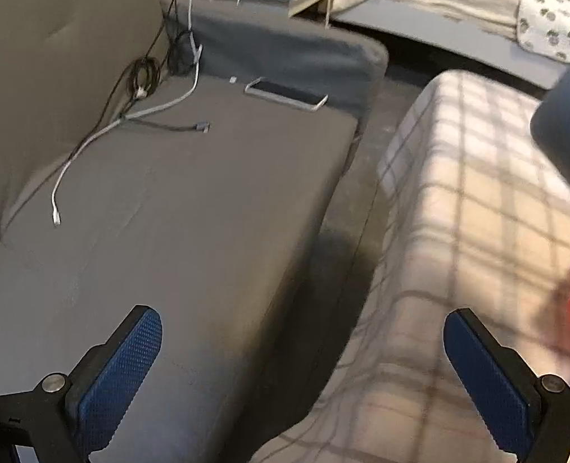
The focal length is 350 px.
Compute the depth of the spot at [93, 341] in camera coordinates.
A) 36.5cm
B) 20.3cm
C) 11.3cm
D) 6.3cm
A)
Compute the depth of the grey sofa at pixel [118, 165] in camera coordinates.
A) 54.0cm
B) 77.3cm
A)
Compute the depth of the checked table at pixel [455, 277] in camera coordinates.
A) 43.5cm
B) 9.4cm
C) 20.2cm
C)
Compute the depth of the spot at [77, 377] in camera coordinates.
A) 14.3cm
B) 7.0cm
B)
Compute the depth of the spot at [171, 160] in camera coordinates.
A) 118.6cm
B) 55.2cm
B)
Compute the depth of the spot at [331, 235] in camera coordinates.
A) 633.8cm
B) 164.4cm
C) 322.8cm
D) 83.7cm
D)
